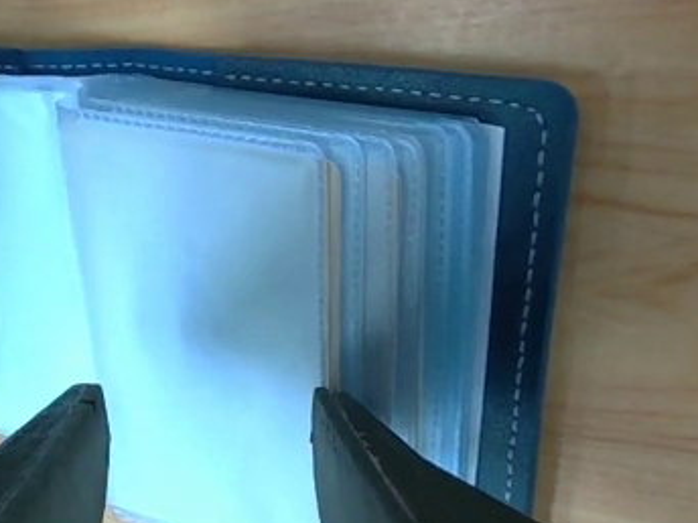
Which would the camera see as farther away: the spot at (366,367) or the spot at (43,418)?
spot at (366,367)
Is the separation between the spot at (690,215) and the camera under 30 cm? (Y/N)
Y
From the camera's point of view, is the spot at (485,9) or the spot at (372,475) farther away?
spot at (485,9)
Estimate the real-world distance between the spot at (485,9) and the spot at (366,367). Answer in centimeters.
5.7
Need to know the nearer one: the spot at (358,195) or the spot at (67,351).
spot at (358,195)
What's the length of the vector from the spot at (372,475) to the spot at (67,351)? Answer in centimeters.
9.6
